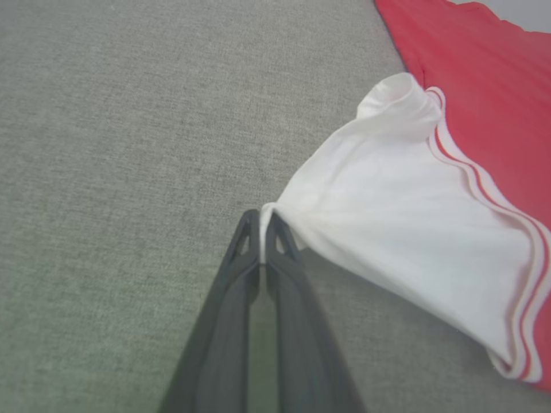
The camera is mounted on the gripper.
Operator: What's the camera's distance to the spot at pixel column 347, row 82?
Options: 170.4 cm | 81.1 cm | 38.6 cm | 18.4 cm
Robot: 18.4 cm
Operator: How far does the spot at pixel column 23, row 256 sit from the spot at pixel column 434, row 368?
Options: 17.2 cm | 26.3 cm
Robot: 17.2 cm
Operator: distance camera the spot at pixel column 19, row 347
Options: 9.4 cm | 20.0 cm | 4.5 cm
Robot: 9.4 cm
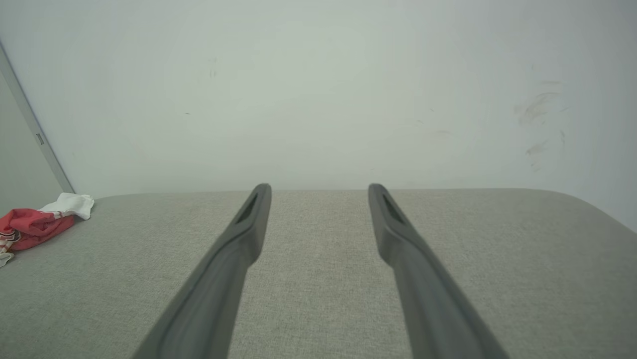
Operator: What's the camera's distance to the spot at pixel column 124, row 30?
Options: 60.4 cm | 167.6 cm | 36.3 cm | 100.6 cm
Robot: 60.4 cm
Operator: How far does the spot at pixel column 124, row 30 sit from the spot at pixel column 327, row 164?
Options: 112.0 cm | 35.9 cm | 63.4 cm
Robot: 63.4 cm
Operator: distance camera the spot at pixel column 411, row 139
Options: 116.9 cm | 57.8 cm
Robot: 57.8 cm
